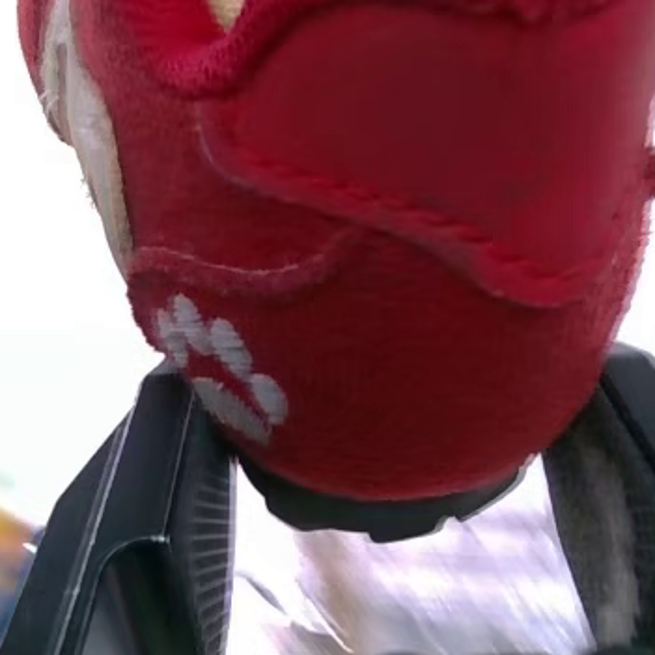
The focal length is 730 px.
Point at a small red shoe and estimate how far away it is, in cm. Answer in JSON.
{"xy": [357, 120], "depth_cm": 5.4}
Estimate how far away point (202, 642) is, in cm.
6.8
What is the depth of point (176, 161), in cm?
6.2
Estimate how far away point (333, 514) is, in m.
0.080
